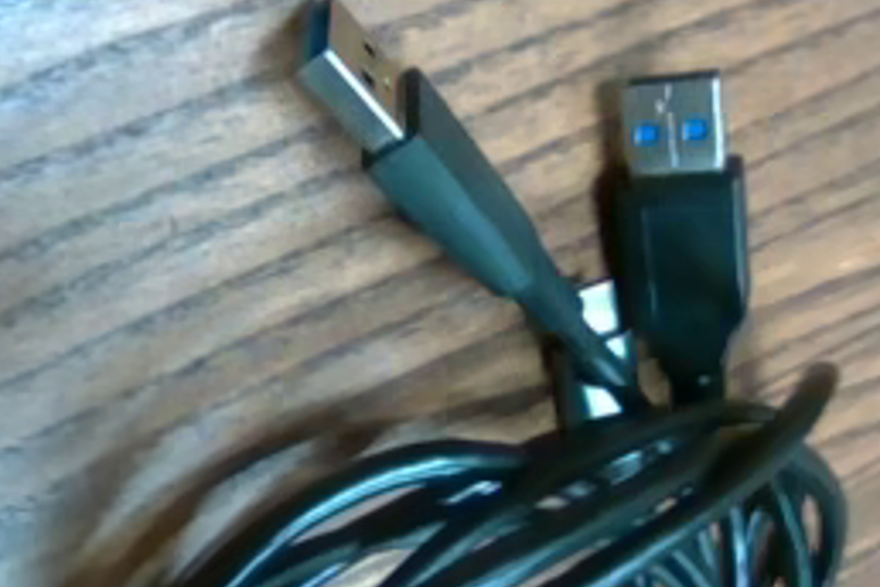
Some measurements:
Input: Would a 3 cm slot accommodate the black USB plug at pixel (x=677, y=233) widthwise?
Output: Yes.
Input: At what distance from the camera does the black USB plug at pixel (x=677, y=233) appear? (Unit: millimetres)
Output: About 147 mm.
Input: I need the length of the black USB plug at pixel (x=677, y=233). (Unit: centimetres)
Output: About 4.6 cm.
